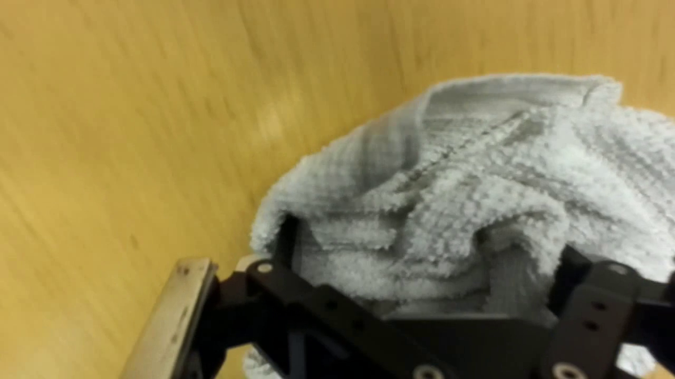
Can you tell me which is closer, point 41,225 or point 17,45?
point 17,45

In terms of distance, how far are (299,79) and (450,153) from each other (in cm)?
6.1

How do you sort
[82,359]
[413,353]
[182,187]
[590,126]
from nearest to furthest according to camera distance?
[413,353]
[590,126]
[182,187]
[82,359]

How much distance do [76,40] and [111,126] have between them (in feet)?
0.103

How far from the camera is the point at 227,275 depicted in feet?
0.595

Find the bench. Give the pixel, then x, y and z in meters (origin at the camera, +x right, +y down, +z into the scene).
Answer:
(132, 131), at (-0.080, -0.023, 0.150)

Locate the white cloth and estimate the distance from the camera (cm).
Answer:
[474,199], 13.0 cm

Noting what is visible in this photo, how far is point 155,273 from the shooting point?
18.2 cm

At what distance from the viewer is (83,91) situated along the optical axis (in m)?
0.143

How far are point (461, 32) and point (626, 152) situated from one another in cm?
6.9

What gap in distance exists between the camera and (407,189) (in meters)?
0.140

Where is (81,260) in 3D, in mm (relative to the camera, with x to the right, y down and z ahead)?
(-119, 32, 179)

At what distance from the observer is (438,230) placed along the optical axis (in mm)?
132

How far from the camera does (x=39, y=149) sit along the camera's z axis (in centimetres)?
15.4

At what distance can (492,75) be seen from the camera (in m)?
0.137

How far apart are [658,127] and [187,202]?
17.6 cm

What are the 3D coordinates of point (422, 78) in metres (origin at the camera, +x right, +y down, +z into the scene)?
(0.030, -0.041, 0.140)

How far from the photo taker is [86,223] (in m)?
0.170
